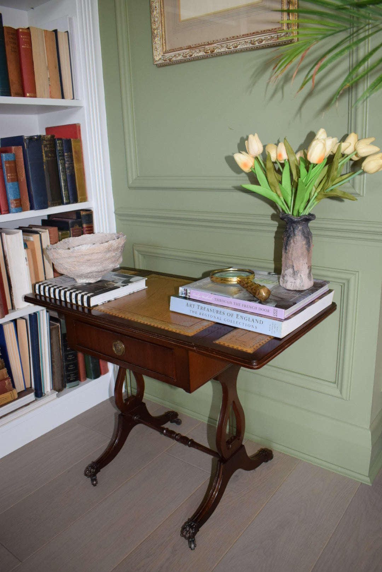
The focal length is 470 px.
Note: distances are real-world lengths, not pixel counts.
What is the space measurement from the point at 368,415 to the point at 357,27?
1258 mm

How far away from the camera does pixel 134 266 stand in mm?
2213

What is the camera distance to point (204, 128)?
5.85 ft

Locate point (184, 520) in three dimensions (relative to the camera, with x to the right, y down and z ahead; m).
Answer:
(-0.02, 0.80, 1.59)

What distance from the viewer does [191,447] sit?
1833 millimetres

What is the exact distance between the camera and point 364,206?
1.49m

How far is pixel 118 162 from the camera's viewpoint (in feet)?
6.94

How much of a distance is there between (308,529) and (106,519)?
2.22 feet

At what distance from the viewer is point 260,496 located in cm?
167

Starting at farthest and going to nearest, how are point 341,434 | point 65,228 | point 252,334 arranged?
point 65,228
point 341,434
point 252,334

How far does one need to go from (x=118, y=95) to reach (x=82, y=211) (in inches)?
20.8

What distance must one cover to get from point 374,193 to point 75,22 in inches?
55.9

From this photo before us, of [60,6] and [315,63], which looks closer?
[315,63]

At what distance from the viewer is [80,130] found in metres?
2.09

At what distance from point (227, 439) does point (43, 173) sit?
4.20 ft

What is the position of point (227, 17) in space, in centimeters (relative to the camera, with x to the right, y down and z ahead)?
(13, -92, 160)

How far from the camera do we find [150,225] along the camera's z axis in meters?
2.09

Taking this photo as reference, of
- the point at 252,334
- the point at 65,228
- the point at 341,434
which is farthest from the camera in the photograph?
the point at 65,228

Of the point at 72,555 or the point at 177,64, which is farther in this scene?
the point at 177,64

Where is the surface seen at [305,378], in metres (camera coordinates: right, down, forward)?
(0.44, 0.36, 1.80)

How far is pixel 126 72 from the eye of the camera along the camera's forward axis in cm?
195

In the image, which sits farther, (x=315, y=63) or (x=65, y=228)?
(x=65, y=228)

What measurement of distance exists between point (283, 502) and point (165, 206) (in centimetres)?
123
